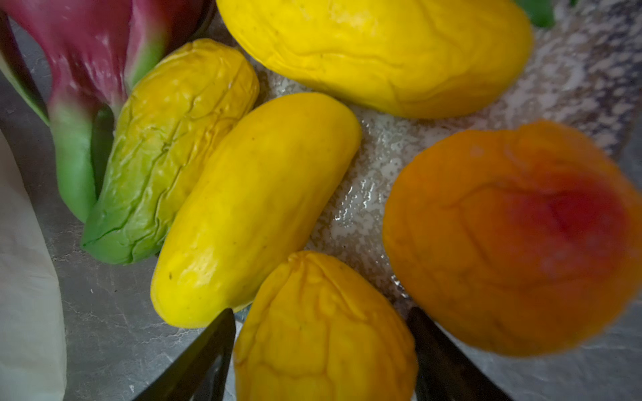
1. pointing at the orange fruit at pixel [513, 216]: required horizontal and vertical move
Slide 0.044 m to the right and 0.061 m up.
2. how far is the yellow fruit at pixel [415, 59] off the gripper line vertically in the hand cam
Shift 0.092 m up to line up.
3. After going 0.01 m forward, am I still short of the yellow fruit at pixel [415, 59]? Answer yes or no.
yes
4. What lateral offset do the fingertips have to make up to be aligned with the yellow fruit at pixel [415, 59]?
My estimate is 0.032 m to the right.
5. How far away does the orange fruit at pixel [513, 216] sit from the point where this was shot?
0.051 m.
